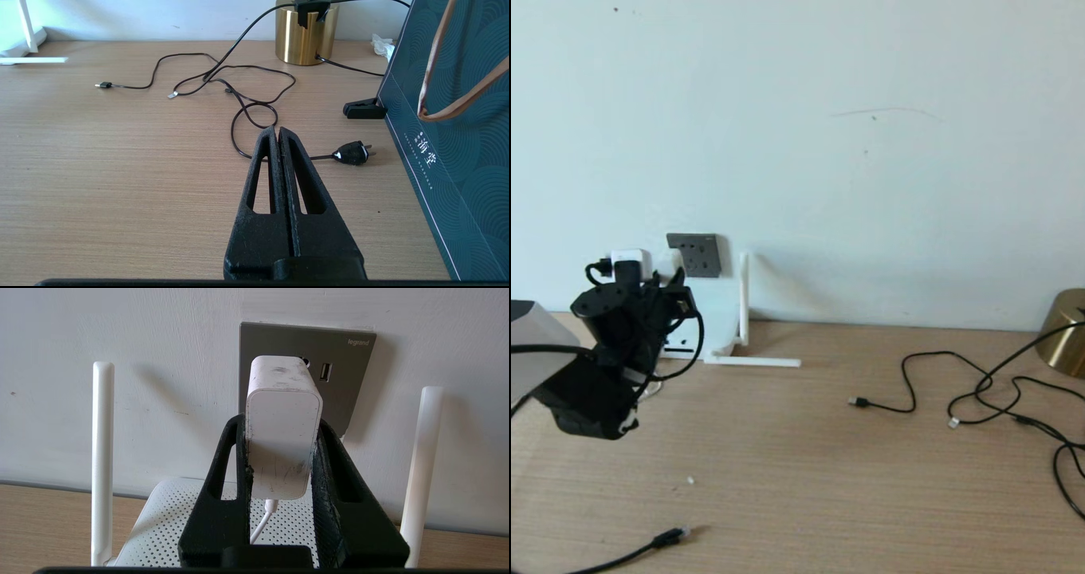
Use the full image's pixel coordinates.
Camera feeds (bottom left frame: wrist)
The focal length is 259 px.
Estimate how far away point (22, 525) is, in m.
0.249
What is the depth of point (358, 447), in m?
0.215
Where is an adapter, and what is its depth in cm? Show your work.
Pixel: (283, 427)
Edges: (246, 425), (316, 429)
Size in the image = sqrt((316 - 246)^2 + (429 - 425)^2) = 70 px
Real size: about 2.9 cm
Distance from the camera = focal length * real size / size in the image = 259 * 2.9 / 70 = 10.7 cm
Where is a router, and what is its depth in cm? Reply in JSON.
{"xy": [167, 526], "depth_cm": 21.3}
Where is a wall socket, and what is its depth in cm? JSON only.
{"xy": [349, 372], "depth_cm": 17.3}
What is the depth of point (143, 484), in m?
0.257
